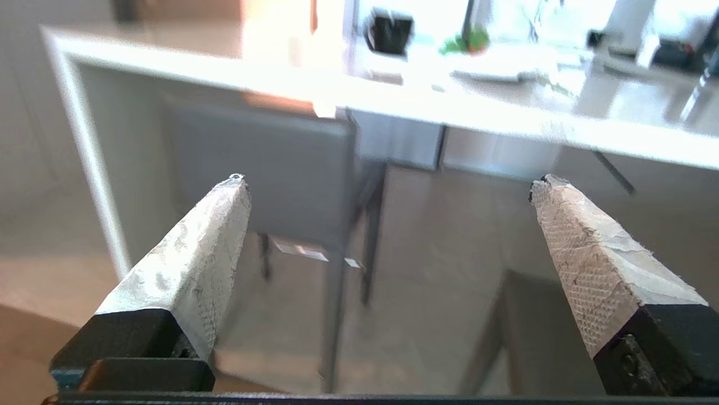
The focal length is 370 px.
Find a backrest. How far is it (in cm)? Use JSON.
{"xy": [285, 148], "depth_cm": 59.8}
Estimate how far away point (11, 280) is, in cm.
121.4
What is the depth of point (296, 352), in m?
1.096
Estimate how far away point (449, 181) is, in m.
2.226
